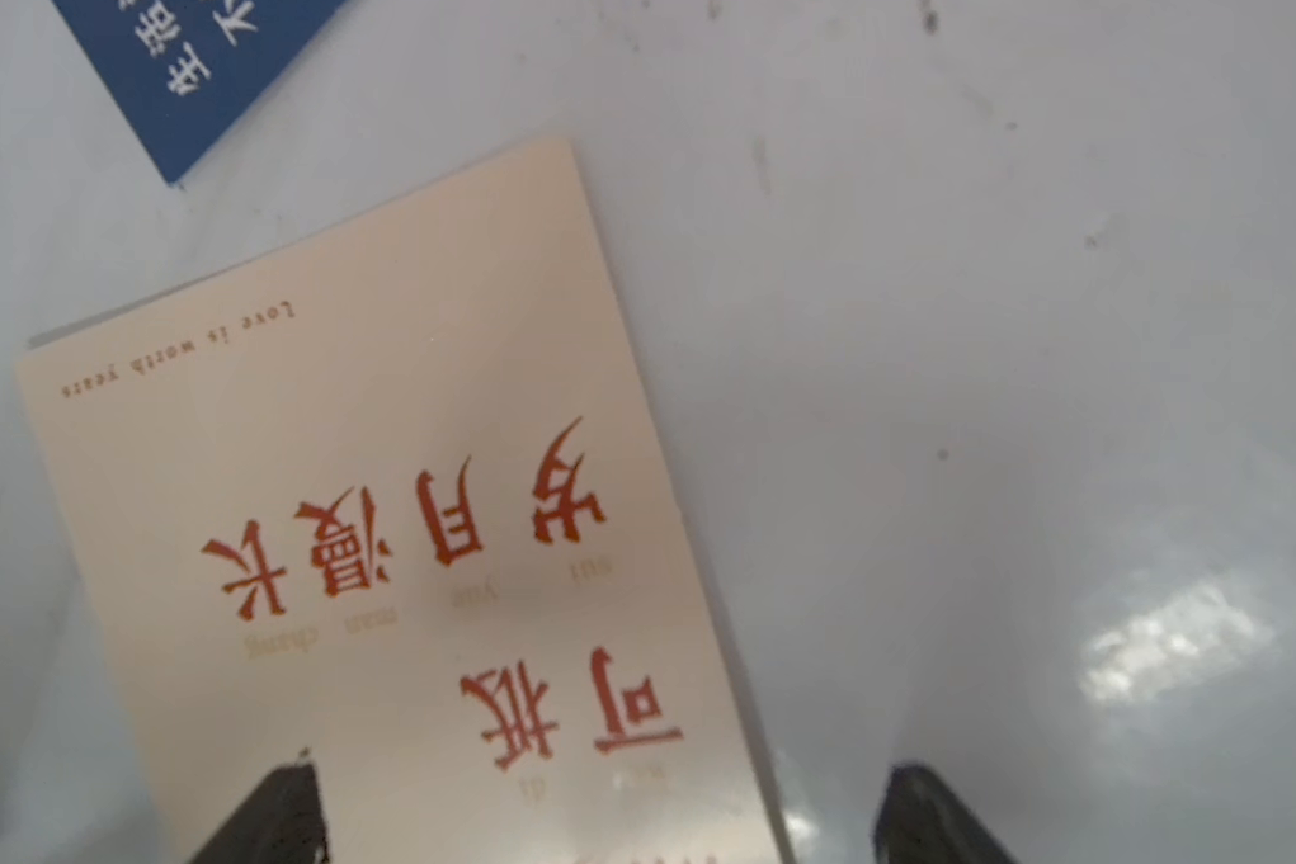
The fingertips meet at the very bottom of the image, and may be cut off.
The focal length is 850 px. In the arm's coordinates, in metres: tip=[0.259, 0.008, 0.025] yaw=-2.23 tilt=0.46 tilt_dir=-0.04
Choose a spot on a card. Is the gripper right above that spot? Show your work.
Card: pixel (363, 490)
Going straight down, the gripper lands at: (634, 749)
Offset right in the picture ~ -0.038 m
Offset up in the picture ~ 0.030 m
Picture right, in the arm's axes = (cos(yaw), sin(yaw)) = (cos(-2.23), sin(-2.23)) = (-0.612, -0.790)
Picture up, in the arm's axes = (-sin(yaw), cos(yaw)) = (0.790, -0.612)
Move = offset right * picture right + offset up * picture up = -0.038 * (-0.612, -0.790) + 0.030 * (0.790, -0.612) = (0.047, 0.012) m
Goal = tip + move = (0.259, 0.008) + (0.047, 0.012) = (0.306, 0.020) m
Distance to move = sqrt(0.047**2 + 0.012**2) = 0.049 m
Lined up (within 0.02 m)? 0.049 >= 0.02, so no
